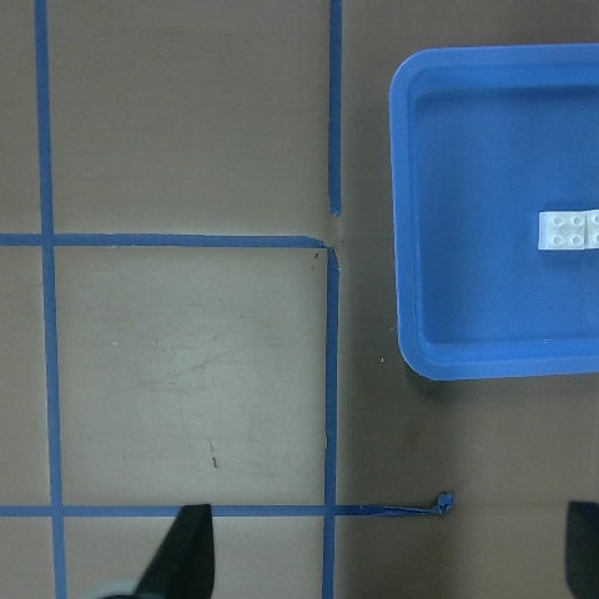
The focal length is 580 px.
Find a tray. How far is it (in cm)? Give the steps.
Position in the image: (509, 134)
Edge pixels: (565, 44), (576, 372)
Size in pixels = sqrt((576 - 565)**2 + (372 - 44)**2) = 328 px
True size ~ 26.6 cm
Distance from the camera = focal length * true size / size in pixels = 580 * 26.6 / 328 = 47.0 cm
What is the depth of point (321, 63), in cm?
48.5
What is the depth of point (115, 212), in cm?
49.1
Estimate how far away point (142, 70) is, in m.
0.481
